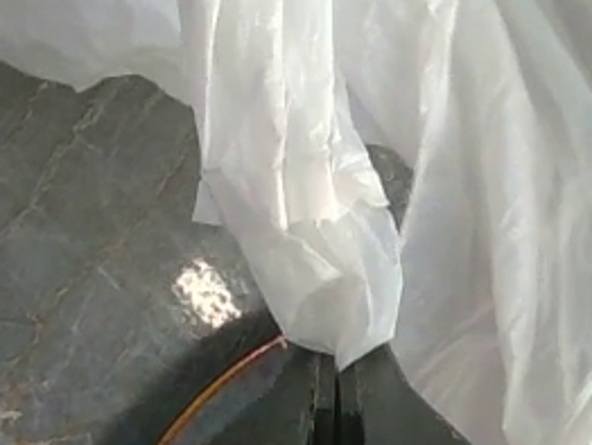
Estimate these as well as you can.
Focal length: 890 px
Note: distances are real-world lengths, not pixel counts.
The distance separating the point at [242, 342] and the point at [93, 96] is roughly 10 cm.
The estimated depth of the point at [242, 342] from the camera is 30 cm.
The distance between the lens and the point at [186, 382] is 30 cm.
Measured from the camera, the point at [260, 7] is 12 cm away.
As the crow flies, the point at [260, 7] to the point at [186, 382] is 20 cm.
Between the point at [105, 306] and the point at [538, 269], the greater distance from the camera belongs to the point at [105, 306].
